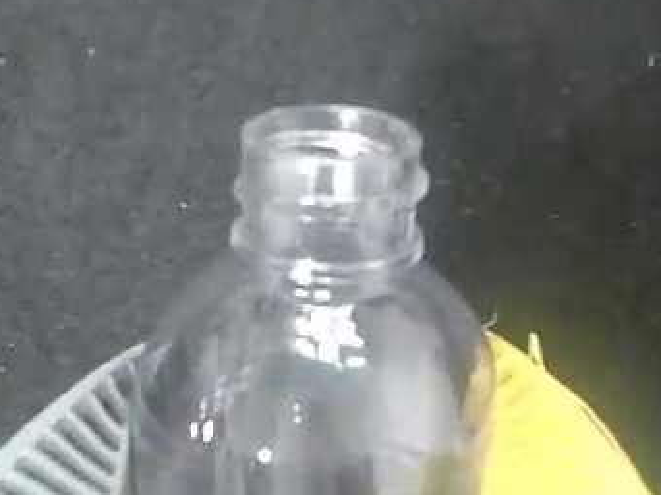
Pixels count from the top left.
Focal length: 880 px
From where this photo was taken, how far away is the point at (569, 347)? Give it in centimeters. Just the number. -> 14.6
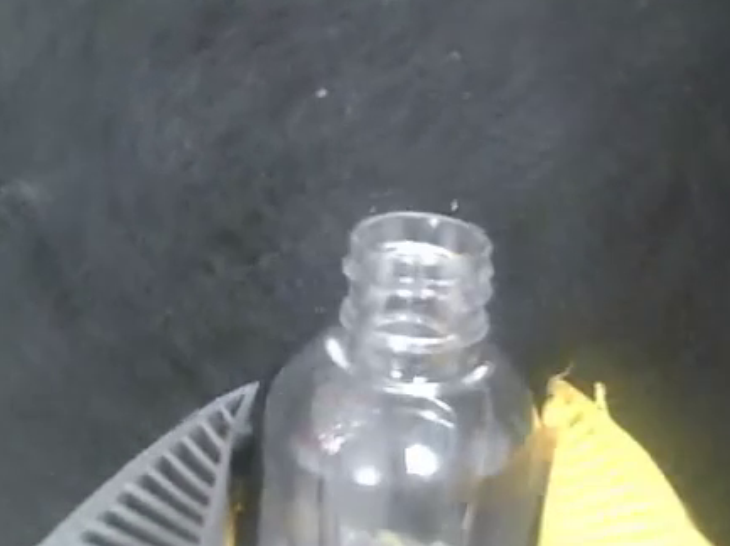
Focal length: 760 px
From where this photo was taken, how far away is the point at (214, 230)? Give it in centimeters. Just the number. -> 12.2
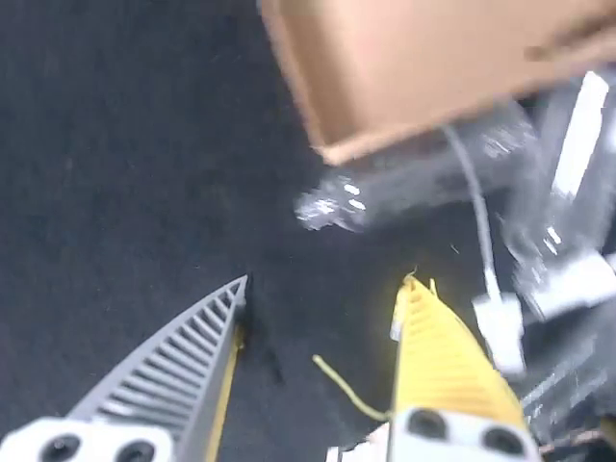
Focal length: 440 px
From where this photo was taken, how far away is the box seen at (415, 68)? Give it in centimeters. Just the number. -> 23.3
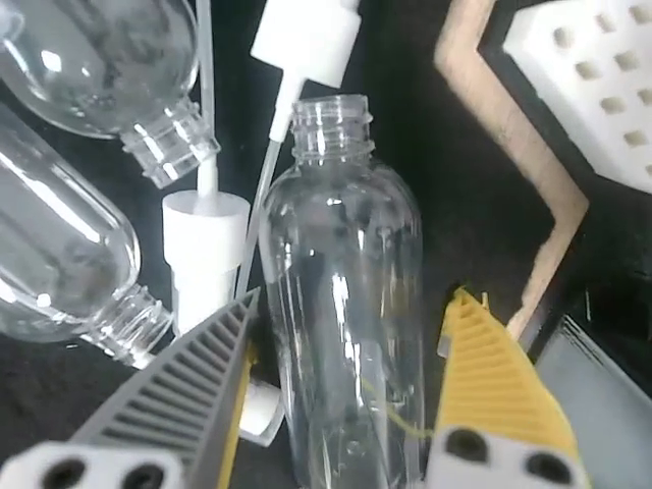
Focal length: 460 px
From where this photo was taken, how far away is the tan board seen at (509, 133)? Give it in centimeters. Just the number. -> 13.8
